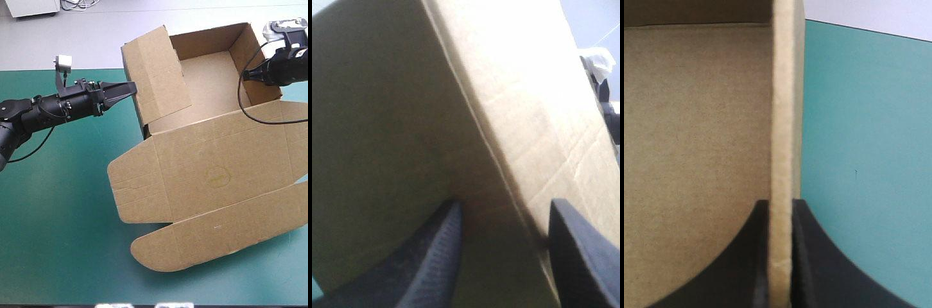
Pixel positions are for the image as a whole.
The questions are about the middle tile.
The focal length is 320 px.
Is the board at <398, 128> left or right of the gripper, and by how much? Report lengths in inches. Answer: left by 1.6
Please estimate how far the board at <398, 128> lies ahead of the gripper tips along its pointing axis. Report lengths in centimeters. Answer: 0.7
